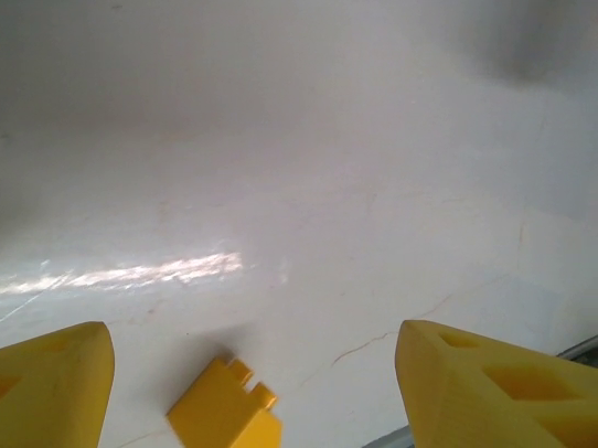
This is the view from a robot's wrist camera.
The off-center distance of the loose yellow lego at (224, 422) from the gripper centerline is 9 mm to the left.
For pointing at the loose yellow lego at (224, 422), the required shift in the wrist image is down.
The gripper's remaining advance to be level with the loose yellow lego at (224, 422) is 29 mm.
